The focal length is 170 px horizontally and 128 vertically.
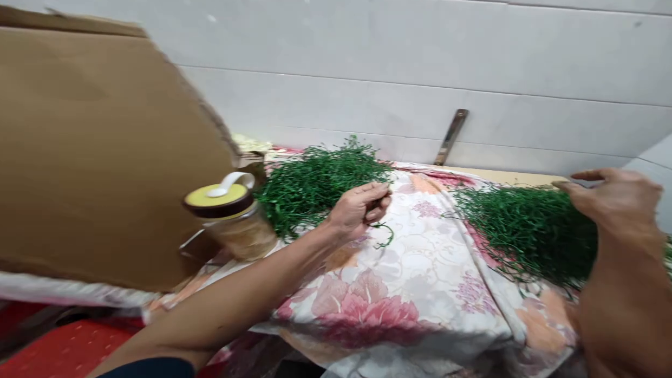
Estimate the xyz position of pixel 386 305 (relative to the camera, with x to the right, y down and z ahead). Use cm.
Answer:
(7.6, 23.4, 25.6)

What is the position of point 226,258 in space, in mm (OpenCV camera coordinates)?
(-192, 171, 396)

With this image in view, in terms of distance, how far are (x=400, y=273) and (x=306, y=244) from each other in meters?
0.181

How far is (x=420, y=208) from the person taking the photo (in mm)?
416

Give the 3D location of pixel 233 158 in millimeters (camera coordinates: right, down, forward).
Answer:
(-183, -75, 399)

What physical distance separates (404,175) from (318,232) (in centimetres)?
41.2

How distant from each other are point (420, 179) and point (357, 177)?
0.227m

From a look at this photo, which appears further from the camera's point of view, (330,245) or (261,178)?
(261,178)

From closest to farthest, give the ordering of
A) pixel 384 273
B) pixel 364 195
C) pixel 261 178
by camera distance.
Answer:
pixel 364 195 → pixel 384 273 → pixel 261 178

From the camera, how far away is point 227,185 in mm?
280

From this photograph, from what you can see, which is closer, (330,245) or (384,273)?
(330,245)

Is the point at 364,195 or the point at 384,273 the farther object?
the point at 384,273

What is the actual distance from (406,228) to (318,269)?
0.199 meters

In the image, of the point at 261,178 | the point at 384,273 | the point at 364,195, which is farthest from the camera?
the point at 261,178

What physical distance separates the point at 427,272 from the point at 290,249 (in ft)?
0.777

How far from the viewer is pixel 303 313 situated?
0.281 m

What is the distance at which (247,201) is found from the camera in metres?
0.277

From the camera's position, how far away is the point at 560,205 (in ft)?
0.750

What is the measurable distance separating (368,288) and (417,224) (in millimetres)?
190

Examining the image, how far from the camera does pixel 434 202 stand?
430 mm

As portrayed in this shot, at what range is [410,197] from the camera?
0.456m

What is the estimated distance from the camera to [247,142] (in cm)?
77.3

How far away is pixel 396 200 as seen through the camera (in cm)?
45.2
